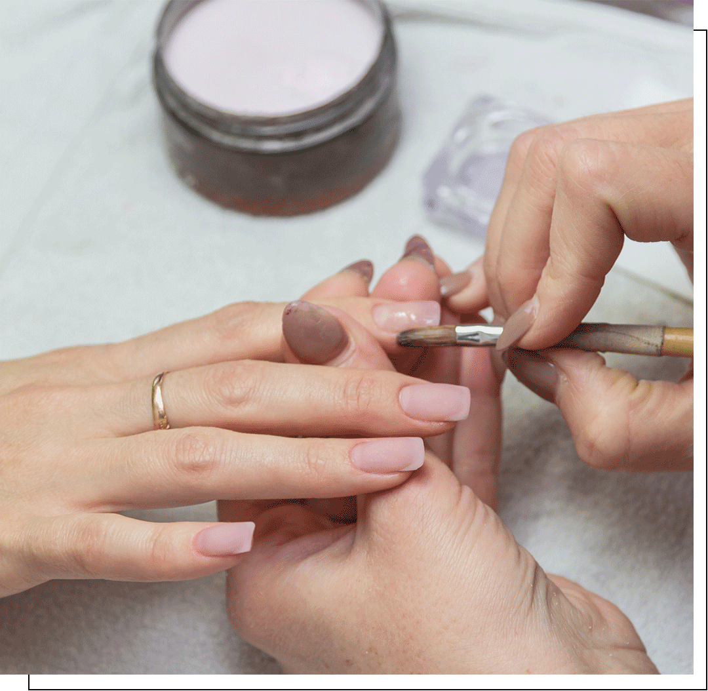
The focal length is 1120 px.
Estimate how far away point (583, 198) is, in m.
0.30
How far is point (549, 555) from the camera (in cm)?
37.3
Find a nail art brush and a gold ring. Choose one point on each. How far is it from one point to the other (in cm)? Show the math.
Nail art brush: at (574, 339), depth ~ 32.5 cm
Gold ring: at (158, 404), depth ~ 33.0 cm
Difference across the image ~ 12.3 cm
Depth difference = 33.0 - 32.5 = 0.5 cm
Straight-line distance = sqrt(difference across the image**2 + depth difference**2) = sqrt(12.3**2 + 0.5**2) = 12.3 cm
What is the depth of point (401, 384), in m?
0.32
